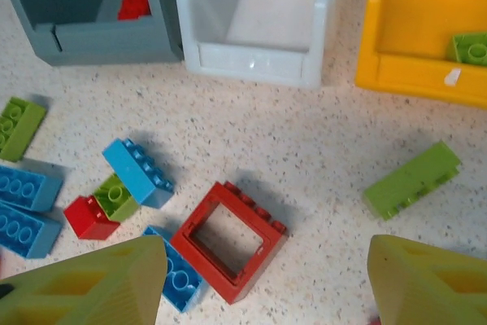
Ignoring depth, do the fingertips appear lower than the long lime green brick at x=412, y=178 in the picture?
yes
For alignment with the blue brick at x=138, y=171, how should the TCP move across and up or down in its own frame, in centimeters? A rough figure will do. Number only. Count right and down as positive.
-10, 7
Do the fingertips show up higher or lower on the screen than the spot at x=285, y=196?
lower
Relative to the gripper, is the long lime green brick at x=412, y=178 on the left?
no
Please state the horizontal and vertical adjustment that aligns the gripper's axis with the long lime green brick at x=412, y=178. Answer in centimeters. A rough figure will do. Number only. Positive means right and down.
10, 5
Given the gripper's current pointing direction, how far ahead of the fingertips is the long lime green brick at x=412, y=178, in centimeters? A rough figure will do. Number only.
11
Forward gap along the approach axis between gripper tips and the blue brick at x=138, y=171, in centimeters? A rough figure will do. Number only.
15
